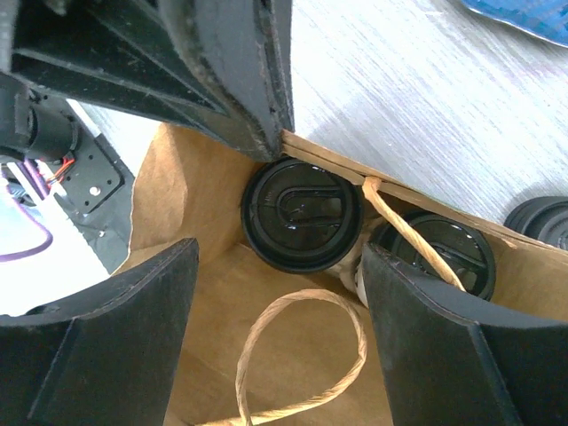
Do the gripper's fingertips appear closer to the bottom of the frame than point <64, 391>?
no
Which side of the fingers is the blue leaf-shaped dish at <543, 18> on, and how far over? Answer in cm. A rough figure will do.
right: 25 cm
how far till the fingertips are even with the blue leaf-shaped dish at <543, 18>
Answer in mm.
about 278 mm
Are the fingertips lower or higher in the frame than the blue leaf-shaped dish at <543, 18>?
lower
